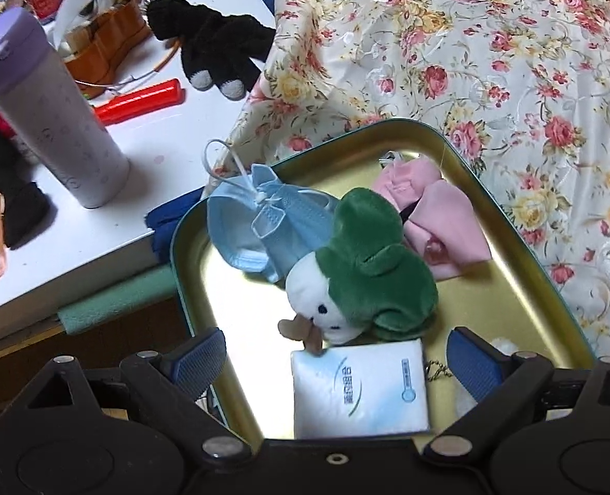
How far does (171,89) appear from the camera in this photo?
343 millimetres

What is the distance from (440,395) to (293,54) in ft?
0.821

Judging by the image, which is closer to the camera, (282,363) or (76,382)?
(76,382)

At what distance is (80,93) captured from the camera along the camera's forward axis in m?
0.243

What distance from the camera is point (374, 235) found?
0.652 feet

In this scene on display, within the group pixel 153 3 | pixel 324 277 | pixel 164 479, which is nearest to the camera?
pixel 164 479

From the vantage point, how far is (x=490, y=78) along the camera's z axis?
9.00 inches

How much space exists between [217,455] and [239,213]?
0.567ft

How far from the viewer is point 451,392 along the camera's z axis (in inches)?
8.09

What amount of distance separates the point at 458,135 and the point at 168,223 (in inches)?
8.81

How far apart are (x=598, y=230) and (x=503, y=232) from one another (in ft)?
0.209

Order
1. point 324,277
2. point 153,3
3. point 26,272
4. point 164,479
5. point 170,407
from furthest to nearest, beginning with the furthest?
point 153,3 > point 26,272 > point 324,277 > point 170,407 > point 164,479

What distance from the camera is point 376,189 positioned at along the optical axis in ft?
0.804

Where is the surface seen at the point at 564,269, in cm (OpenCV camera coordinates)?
(15.3, 1.3, 19.2)

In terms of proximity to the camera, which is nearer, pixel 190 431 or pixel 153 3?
pixel 190 431

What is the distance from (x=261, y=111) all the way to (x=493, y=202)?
0.544 feet

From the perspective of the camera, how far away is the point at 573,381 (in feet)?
0.242

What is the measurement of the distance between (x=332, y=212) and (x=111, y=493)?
188 mm

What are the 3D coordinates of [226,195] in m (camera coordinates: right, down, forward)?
(-0.045, -0.030, 0.217)

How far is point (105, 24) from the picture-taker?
0.359 meters

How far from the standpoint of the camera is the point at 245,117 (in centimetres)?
25.2

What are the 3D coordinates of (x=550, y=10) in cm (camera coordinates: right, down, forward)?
(20.6, -20.7, 23.7)

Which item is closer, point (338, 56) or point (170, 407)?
point (170, 407)
